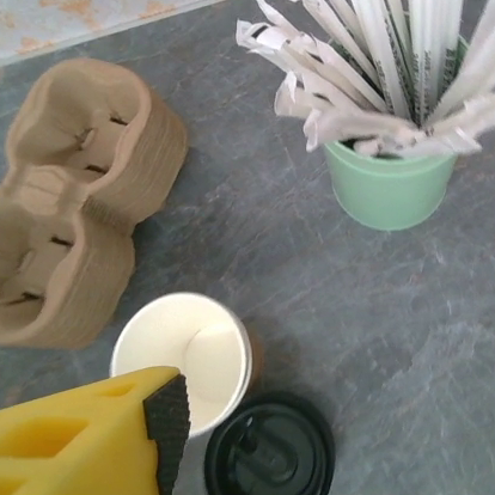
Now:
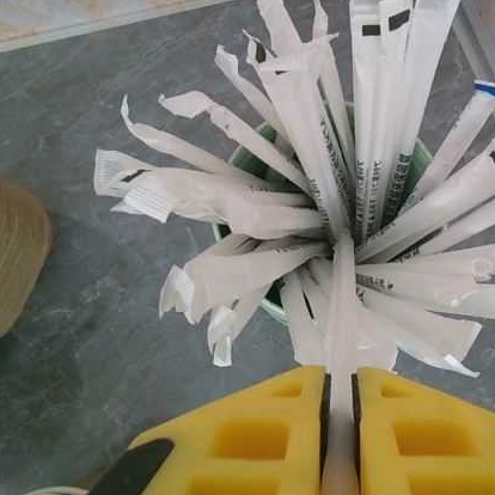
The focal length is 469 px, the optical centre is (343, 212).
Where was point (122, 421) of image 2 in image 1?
[234, 289]
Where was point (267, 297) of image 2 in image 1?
[343, 144]
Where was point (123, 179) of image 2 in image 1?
[253, 35]
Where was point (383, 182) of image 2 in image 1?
[434, 74]
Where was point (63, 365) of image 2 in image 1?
[192, 247]
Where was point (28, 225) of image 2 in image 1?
[174, 129]
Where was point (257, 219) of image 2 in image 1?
[336, 60]
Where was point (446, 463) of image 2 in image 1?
on the gripper
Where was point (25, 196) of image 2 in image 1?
[172, 111]
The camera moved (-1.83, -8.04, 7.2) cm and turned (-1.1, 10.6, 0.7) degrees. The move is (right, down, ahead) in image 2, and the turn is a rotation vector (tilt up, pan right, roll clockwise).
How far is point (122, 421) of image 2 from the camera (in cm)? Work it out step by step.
Match in image 1: (234, 289)
Lens distortion: small
Corrected for the turn = (234, 289) rotated by (1.1, -10.6, -0.7) degrees = (139, 286)
Disparity in y = 286 - 421 = -135 px
Pixels from centre = 286 - 212 = 74 px
Depth = (focal length × move down - pixels from centre × move ahead) / disparity = (469 × (-8.04) - 74 × 7.2) / (-135) = (-3770.76 - 532.8) / (-135) = -4303.56 / (-135) = 31.9 cm
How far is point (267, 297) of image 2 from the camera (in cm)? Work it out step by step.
Match in image 1: (343, 144)
Lens distortion: small
Corrected for the turn = (343, 144) rotated by (1.1, -10.6, -0.7) degrees = (254, 134)
Disparity in y = 134 - 297 = -163 px
Pixels from centre = 134 - 212 = -78 px
Depth = (focal length × move down - pixels from centre × move ahead) / disparity = (469 × (-8.04) - (-78) × 7.2) / (-163) = (-3770.76 - (-561.6)) / (-163) = -3209.16 / (-163) = 19.7 cm
